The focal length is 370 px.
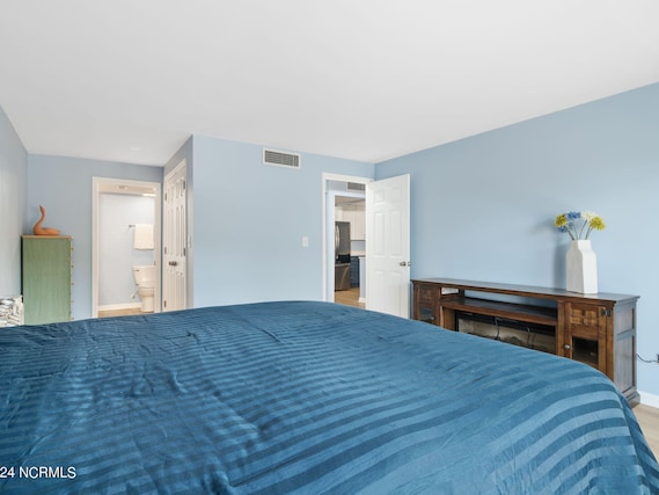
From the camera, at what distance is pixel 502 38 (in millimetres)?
2059

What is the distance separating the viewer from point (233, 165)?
4.09 m

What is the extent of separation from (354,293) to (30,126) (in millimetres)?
6378

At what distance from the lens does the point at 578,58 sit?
88.6 inches

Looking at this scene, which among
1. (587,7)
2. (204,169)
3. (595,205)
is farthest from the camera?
(204,169)

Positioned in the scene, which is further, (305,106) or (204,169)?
(204,169)

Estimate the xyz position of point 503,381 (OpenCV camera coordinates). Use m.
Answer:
(0.49, 0.38, 1.00)

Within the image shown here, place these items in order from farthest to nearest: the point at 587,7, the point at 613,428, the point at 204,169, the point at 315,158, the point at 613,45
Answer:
1. the point at 315,158
2. the point at 204,169
3. the point at 613,45
4. the point at 587,7
5. the point at 613,428

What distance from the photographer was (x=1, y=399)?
0.89m

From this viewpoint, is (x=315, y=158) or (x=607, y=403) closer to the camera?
(x=607, y=403)

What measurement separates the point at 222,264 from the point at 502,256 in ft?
9.54

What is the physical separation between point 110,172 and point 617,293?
600 centimetres

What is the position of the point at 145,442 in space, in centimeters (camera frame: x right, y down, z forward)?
(-34, 36, 69)

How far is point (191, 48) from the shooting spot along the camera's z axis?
2211mm

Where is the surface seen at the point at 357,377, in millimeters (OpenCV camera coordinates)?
(80, 363, 1019)

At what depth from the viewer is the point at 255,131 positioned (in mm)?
3772

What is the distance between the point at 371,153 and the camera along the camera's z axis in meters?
4.65

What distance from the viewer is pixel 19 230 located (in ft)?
13.8

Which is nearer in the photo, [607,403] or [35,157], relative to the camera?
[607,403]

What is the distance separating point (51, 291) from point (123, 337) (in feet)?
12.1

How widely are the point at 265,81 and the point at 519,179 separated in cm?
247

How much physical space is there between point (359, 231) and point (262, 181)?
5.57 m

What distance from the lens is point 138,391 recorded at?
94cm
